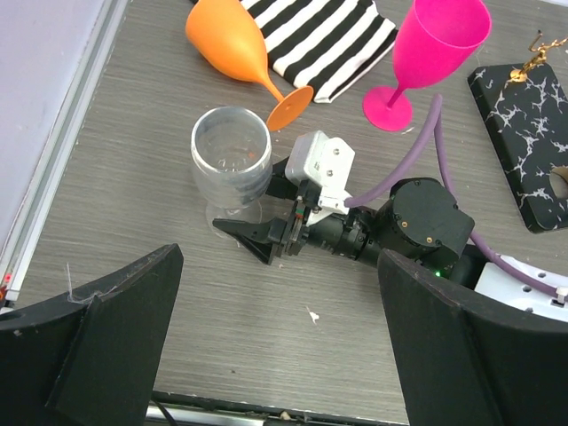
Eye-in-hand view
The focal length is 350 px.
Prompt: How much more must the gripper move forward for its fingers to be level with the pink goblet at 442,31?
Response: For the fingertips to be even with the pink goblet at 442,31, the arm must advance 32.8 cm.

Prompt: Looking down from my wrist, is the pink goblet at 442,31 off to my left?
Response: No.

